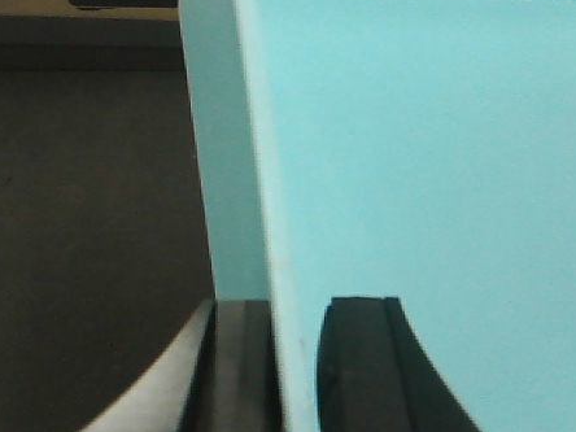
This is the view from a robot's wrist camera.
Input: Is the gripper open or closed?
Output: The gripper is open, with a gap between its two fingers.
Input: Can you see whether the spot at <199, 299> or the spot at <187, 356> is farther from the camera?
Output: The spot at <199, 299>
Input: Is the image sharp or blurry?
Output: Somewhat blurry and soft.
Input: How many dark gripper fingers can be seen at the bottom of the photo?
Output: There are two dark gripper fingers.
